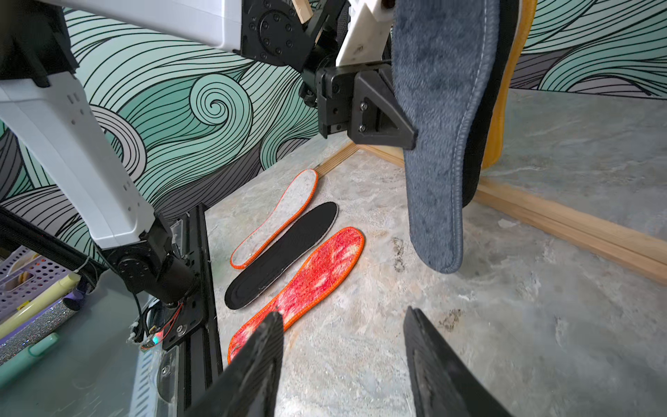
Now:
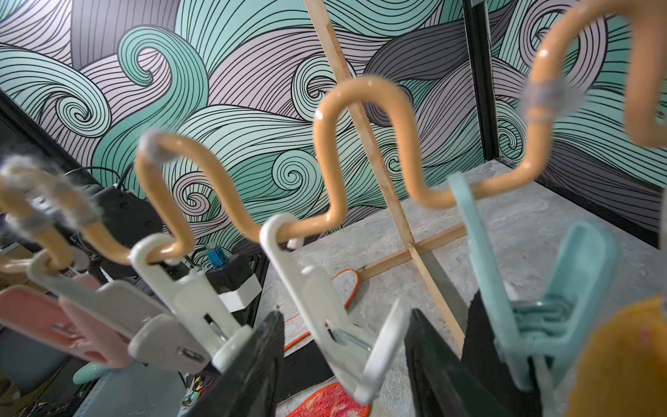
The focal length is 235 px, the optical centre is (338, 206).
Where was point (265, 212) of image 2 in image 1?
[188, 156]
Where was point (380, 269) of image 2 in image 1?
[334, 163]
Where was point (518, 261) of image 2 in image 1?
hidden
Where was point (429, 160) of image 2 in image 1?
hidden
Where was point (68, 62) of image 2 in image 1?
out of view
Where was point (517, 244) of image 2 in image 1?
hidden
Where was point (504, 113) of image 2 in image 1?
hidden
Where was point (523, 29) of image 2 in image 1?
out of view
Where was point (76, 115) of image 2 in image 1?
out of view
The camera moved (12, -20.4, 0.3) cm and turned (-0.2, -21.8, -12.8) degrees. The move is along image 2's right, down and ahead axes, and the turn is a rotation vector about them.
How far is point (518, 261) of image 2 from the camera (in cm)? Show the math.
Match in image 1: hidden, so can't triangulate
Estimated depth ≈ 40.2 cm
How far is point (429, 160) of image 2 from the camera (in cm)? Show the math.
Match in image 1: hidden, so can't triangulate
Estimated depth ≈ 68.2 cm
